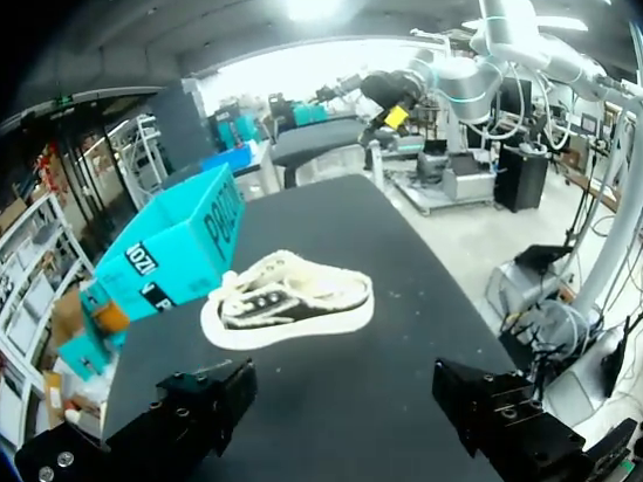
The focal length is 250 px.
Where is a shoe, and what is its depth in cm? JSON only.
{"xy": [287, 296], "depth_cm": 27.9}
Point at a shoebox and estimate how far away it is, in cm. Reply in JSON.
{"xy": [170, 255], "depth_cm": 35.7}
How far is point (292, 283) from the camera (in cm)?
33.0
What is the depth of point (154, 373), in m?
0.311
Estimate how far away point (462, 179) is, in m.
1.683
